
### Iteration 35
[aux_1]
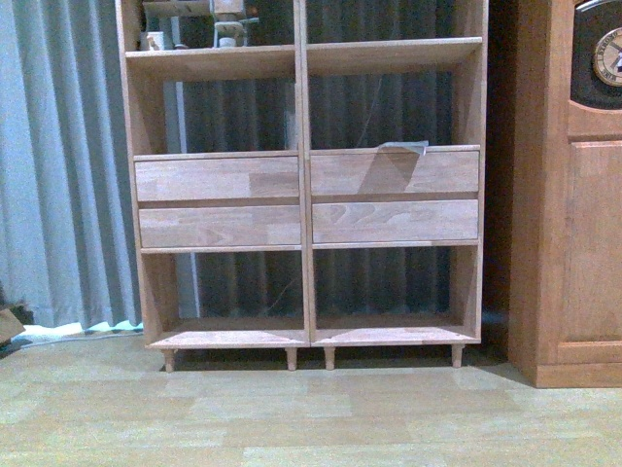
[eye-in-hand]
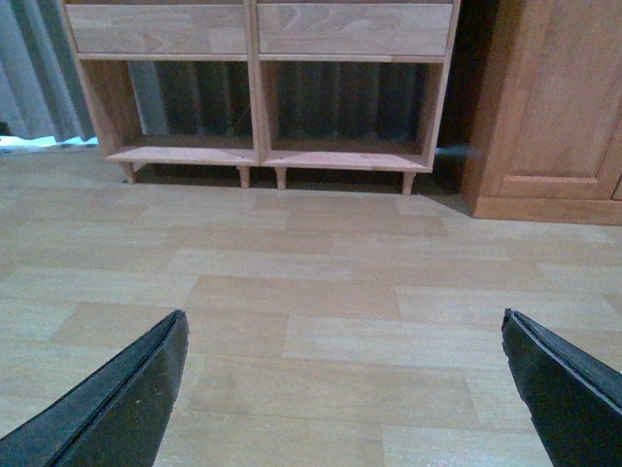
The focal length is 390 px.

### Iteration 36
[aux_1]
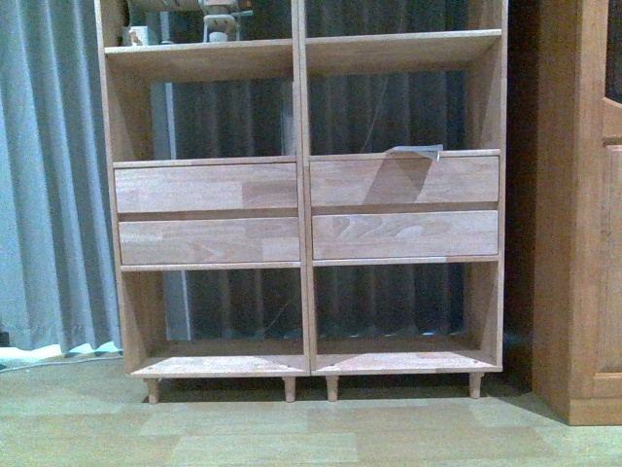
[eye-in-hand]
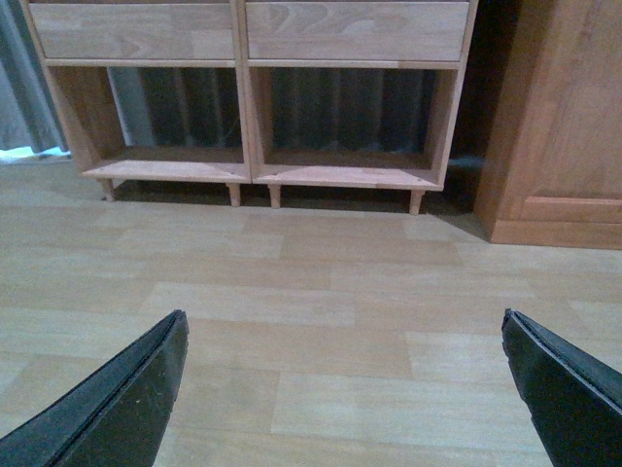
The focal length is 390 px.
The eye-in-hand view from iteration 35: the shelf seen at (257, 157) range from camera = 135.7 cm
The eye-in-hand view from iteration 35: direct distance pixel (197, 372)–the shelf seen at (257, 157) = 83.8 cm
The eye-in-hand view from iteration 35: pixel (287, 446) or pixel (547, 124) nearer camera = Pixel (287, 446)
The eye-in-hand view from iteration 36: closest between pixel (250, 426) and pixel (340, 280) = Pixel (250, 426)
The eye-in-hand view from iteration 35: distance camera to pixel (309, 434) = 61.5 cm
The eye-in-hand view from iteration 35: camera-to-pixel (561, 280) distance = 94.0 cm
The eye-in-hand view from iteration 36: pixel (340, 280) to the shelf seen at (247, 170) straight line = 52.1 cm
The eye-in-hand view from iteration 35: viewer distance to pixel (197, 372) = 71.1 cm
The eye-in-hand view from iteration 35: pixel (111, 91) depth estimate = 139.7 cm
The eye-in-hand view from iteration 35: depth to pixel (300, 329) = 80.9 cm
